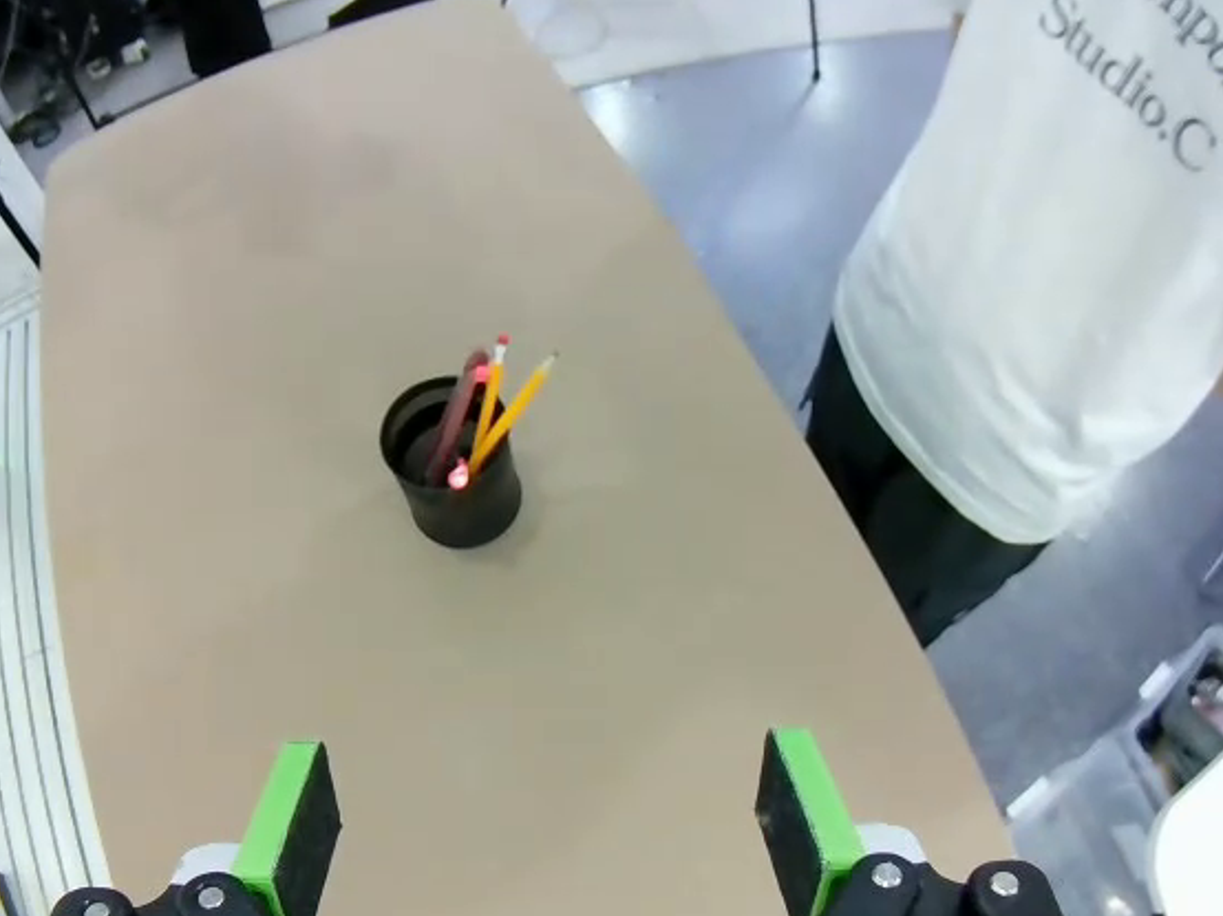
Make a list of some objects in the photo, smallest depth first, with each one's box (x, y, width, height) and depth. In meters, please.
yellow pencil: [470, 353, 86, 119]; 0.468 m
black pen cup: [380, 375, 141, 175]; 0.529 m

